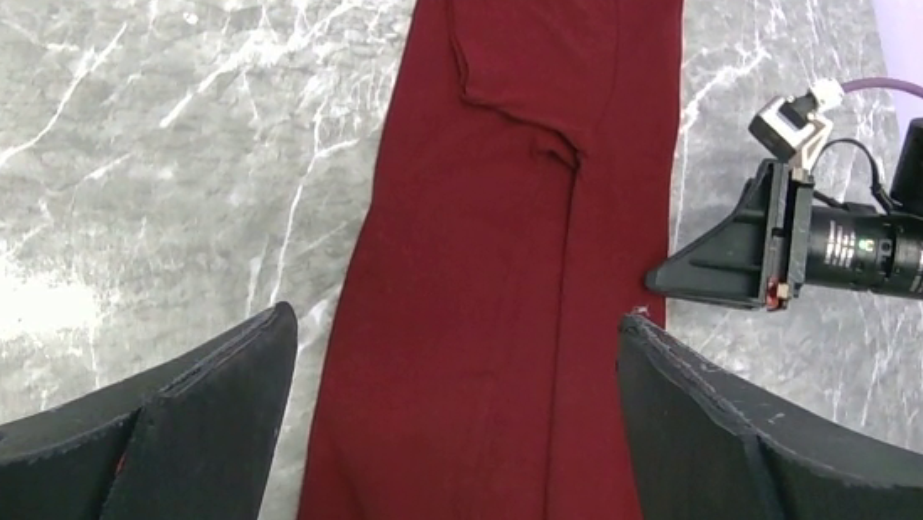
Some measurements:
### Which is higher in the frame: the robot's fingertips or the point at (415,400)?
the robot's fingertips

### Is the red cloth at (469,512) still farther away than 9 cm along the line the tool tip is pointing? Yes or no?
no

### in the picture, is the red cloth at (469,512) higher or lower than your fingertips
lower

